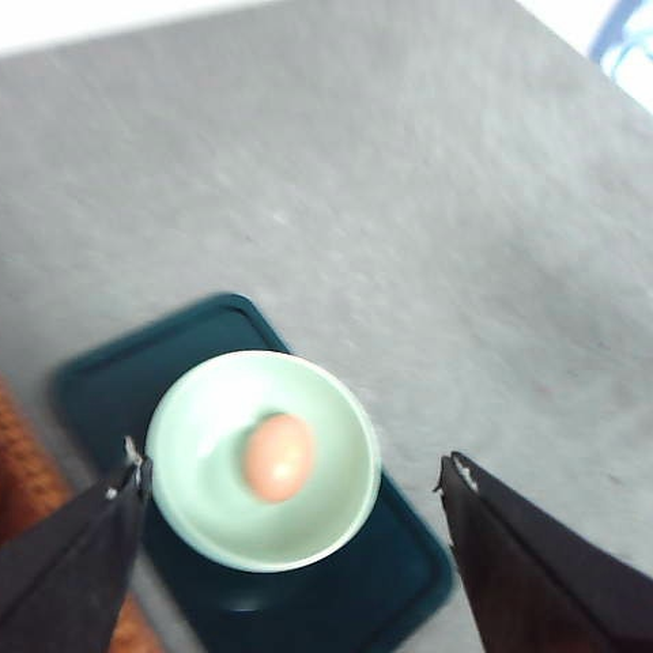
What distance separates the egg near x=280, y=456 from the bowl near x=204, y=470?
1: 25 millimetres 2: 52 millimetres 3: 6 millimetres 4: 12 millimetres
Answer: 2
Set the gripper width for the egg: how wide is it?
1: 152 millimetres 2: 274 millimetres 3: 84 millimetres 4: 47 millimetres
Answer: 4
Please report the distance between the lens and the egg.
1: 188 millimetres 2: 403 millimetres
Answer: 2
